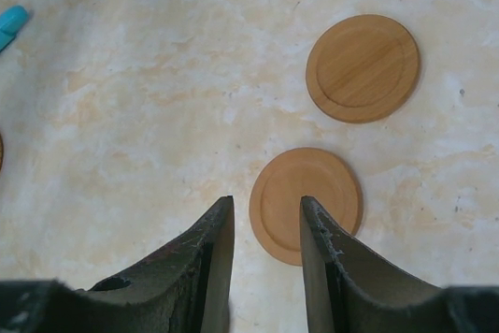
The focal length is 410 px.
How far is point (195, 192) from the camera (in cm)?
36.0
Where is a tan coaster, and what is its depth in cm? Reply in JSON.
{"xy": [330, 188], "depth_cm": 30.5}
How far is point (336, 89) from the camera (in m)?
0.322
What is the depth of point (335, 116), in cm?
31.8
